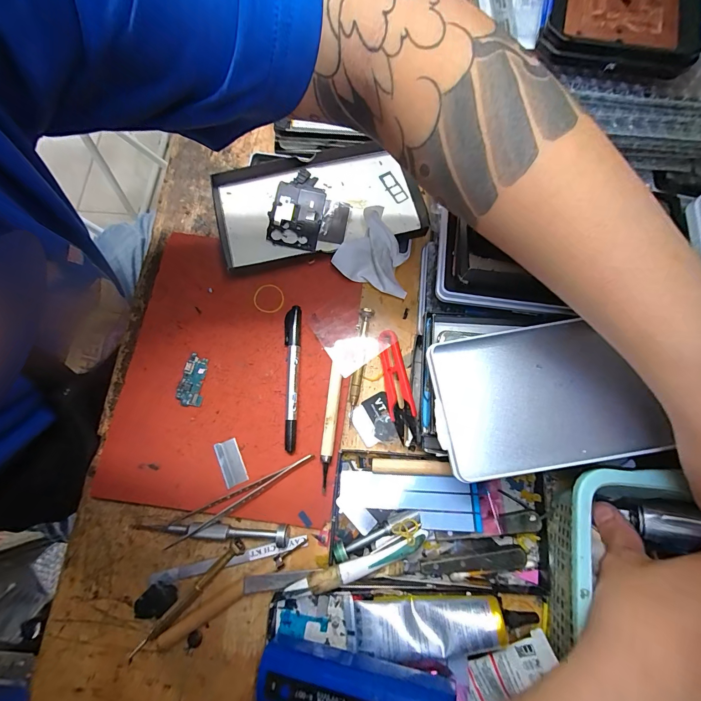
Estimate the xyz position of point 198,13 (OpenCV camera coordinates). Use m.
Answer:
(-0.065, -0.144, 0.145)

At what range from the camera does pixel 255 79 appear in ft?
0.54

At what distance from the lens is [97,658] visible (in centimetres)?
25.5

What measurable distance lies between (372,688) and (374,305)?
0.28 m

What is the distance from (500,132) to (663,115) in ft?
0.54

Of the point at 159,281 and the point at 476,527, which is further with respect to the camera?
the point at 159,281

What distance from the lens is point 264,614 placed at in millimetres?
267

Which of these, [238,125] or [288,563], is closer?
[238,125]

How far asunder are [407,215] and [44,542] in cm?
89.8

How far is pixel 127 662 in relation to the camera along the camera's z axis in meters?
0.26

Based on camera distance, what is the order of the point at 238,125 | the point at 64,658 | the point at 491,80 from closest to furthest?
1. the point at 491,80
2. the point at 238,125
3. the point at 64,658

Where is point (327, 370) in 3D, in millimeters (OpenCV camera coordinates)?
(-22, 19, 313)

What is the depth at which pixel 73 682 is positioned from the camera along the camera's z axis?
251mm

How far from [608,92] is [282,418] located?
33.2 cm

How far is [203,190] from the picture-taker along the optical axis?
0.36m

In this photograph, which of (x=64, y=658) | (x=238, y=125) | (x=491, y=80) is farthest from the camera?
(x=64, y=658)

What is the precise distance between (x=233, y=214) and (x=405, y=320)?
7.83 inches

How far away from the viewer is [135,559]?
0.899 feet

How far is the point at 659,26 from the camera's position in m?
0.20

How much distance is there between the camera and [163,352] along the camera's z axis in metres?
0.31

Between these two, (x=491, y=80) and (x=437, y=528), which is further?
(x=437, y=528)

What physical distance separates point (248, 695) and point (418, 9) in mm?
437

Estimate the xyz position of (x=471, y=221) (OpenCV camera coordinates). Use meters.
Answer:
(0.069, -0.073, 0.193)
